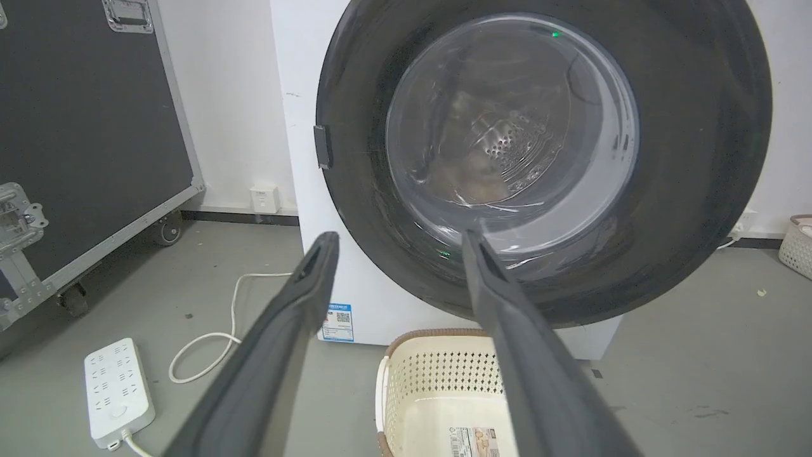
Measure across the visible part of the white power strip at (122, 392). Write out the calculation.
Real size ≈ 10.7 cm
Endpoints: (88, 403), (146, 386)
Apparent size = √((146 - 88)² + (403 - 386)²) = 60 px
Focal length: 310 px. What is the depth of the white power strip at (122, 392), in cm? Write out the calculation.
Depth = focal length · real size / apparent size = 310 · 10.7 / 60 = 55.3 cm
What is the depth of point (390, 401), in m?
0.511
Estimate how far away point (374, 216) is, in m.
0.494
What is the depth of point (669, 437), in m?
0.535
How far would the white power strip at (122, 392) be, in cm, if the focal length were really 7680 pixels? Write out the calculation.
Depth = focal length · real size / apparent size = 7680 · 10.7 / 60 = 1369.6 cm
